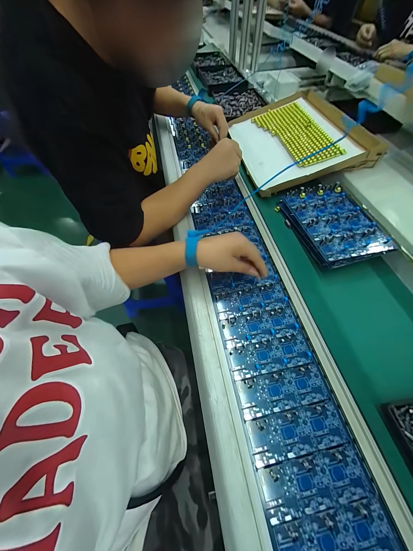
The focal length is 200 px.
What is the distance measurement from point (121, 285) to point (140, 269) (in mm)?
46

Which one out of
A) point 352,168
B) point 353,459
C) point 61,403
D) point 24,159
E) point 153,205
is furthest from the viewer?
point 24,159

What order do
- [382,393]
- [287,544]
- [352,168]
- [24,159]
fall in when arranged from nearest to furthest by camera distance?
[287,544]
[382,393]
[352,168]
[24,159]

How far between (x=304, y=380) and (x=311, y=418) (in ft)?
0.153

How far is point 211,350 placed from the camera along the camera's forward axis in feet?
1.012

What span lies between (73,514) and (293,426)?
25.5 centimetres

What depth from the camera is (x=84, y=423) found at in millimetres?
179

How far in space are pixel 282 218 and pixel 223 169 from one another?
0.173m

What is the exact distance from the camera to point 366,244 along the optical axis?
1.164 ft

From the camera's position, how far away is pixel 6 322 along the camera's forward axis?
0.158 meters

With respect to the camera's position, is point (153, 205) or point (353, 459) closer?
point (353, 459)

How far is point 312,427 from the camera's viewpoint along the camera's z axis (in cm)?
26.8

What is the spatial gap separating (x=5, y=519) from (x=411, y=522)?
385mm

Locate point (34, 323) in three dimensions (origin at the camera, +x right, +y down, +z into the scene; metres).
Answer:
(-0.152, 0.043, 0.173)

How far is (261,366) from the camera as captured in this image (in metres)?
0.307

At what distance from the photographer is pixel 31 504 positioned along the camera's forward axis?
146 mm

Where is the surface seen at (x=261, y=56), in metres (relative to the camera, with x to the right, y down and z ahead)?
(0.349, -1.383, 1.239)

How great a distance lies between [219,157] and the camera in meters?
0.414

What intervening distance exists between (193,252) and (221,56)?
3.877 ft

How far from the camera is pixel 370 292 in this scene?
36.0 cm

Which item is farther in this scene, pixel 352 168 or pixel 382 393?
pixel 352 168

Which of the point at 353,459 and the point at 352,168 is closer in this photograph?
the point at 353,459

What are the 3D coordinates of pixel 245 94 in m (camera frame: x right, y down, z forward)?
(0.143, -0.666, 0.723)
